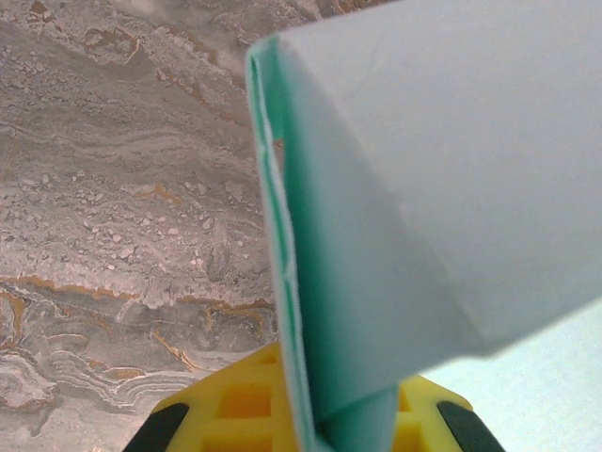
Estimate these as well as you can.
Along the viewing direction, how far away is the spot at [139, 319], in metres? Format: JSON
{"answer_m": 0.171}
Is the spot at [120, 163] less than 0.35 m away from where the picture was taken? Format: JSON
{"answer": true}
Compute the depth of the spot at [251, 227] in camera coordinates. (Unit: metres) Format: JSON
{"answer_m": 0.184}
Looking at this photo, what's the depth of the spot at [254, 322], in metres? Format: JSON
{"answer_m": 0.185}
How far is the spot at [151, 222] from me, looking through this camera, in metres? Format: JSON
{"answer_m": 0.171}
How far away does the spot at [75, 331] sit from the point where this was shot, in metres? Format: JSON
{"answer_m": 0.163}
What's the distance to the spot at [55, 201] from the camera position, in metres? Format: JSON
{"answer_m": 0.160}
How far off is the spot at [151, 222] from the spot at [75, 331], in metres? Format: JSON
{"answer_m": 0.059}
